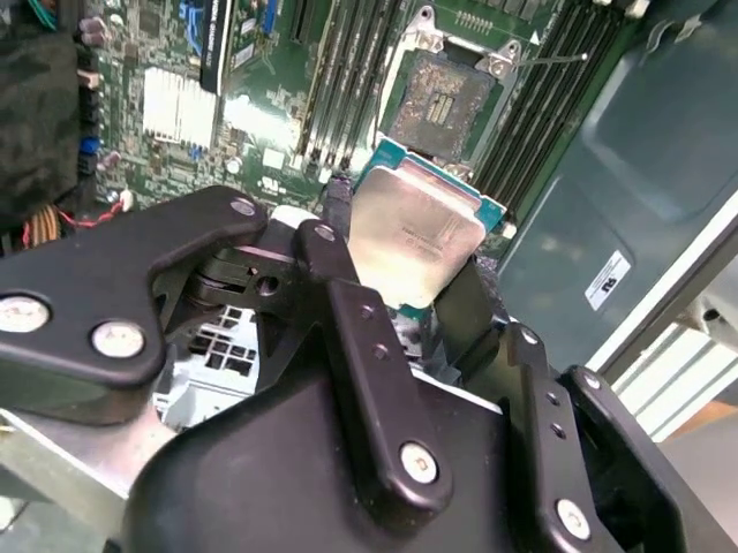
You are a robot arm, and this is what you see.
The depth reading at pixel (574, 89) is 0.281 m.
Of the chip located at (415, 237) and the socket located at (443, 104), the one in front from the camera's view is the chip.
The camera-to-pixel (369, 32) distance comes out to 0.265 m.
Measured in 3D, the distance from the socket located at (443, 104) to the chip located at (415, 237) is 0.178 m.
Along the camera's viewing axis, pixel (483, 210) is 0.143 m out.
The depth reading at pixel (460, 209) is 0.139 m.
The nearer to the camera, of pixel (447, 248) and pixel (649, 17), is pixel (447, 248).
